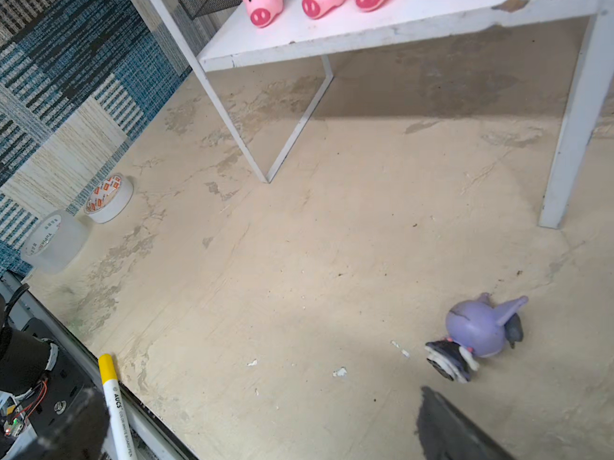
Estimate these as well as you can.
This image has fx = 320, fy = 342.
<question>What lateral correction lines the TCP up with the lilac eared toy located at (483, 326)?</question>
<answer>Right: 13.7 centimetres.</answer>
<question>Along the gripper's forward direction, how far do the fingertips have left to the lilac eared toy located at (483, 326)?</question>
<answer>~8.8 centimetres.</answer>
